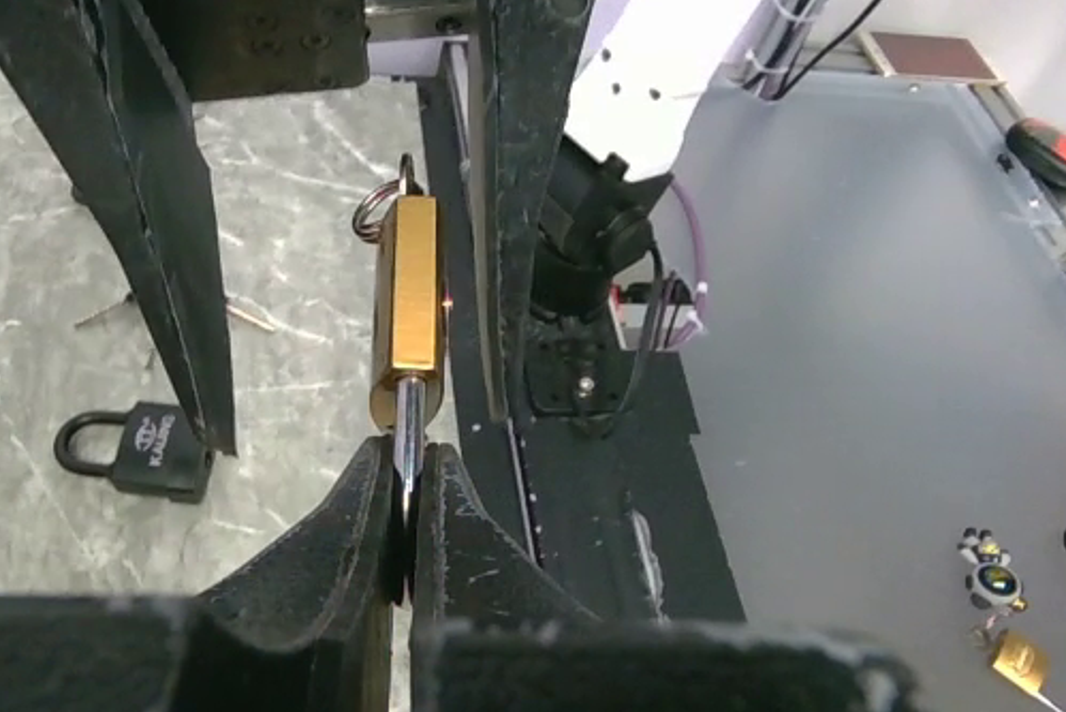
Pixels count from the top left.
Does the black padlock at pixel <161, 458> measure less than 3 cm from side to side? Nope
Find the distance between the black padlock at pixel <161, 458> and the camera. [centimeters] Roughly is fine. About 46 cm
